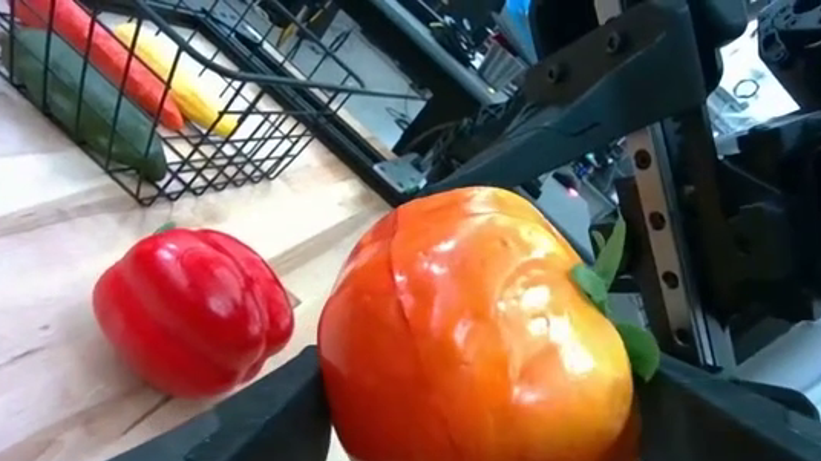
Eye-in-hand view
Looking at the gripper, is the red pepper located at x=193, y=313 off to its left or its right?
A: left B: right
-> A
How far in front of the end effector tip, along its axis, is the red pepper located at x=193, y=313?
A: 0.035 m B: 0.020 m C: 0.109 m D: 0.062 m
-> C
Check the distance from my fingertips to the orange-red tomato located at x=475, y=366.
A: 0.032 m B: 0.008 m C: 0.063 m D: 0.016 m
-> A
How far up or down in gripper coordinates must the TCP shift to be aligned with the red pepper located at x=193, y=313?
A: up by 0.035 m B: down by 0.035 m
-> B
